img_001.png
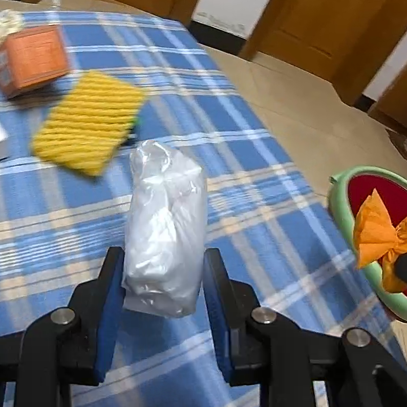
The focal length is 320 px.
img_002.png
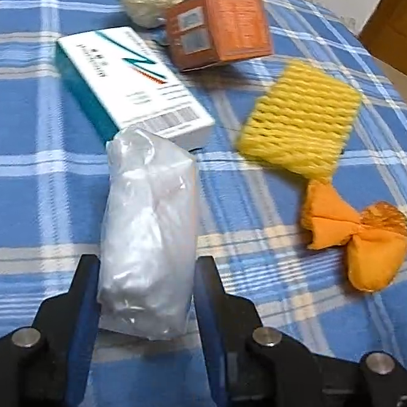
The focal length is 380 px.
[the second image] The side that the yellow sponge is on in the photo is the right.
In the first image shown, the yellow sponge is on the left.
